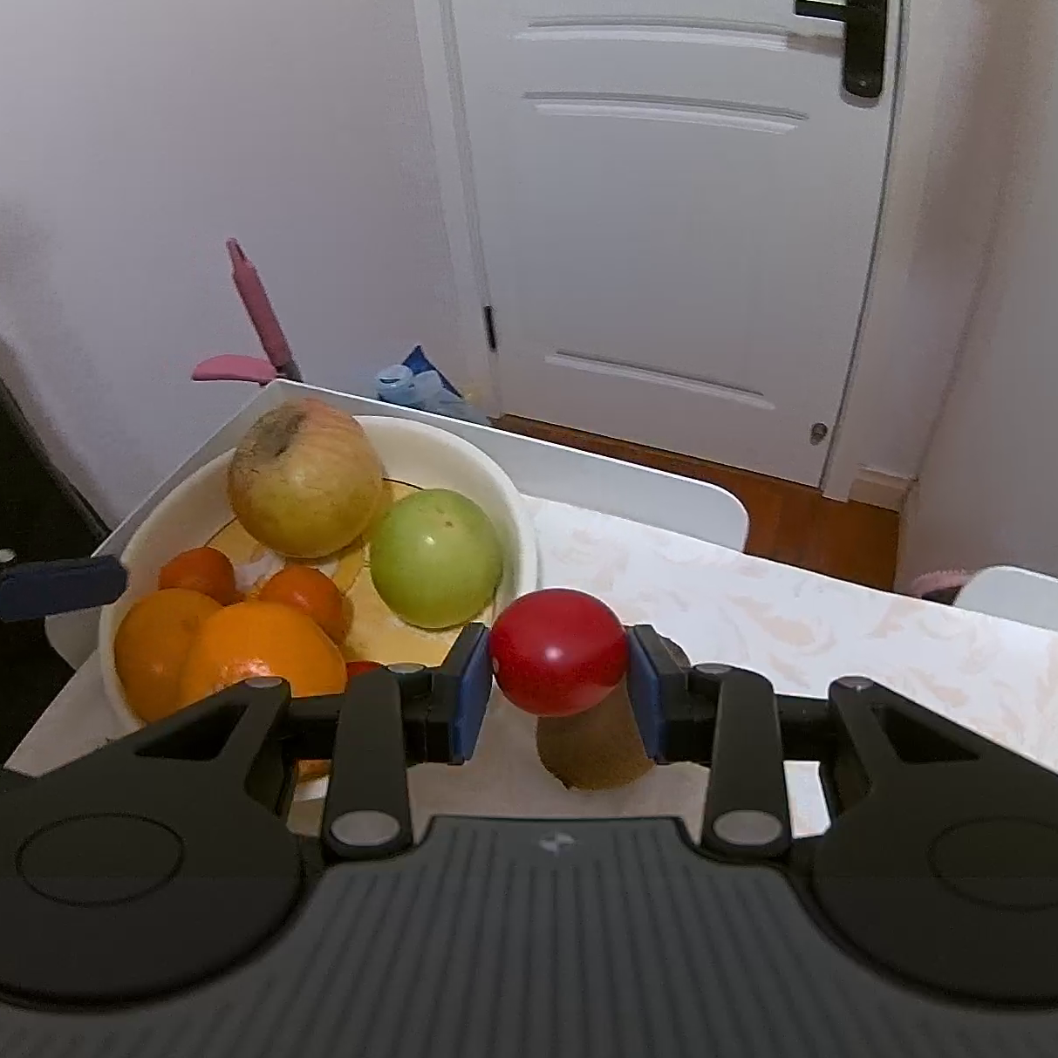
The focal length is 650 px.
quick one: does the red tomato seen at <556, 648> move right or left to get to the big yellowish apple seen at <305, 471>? left
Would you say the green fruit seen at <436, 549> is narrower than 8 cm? Yes
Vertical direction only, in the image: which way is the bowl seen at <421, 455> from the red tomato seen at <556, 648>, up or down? up
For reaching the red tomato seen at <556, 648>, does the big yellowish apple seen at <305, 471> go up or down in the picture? down
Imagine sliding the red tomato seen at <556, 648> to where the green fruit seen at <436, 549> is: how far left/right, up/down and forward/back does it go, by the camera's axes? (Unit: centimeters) left 4.5, up 1.0 and forward 11.4
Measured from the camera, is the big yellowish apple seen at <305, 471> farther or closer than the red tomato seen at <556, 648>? farther
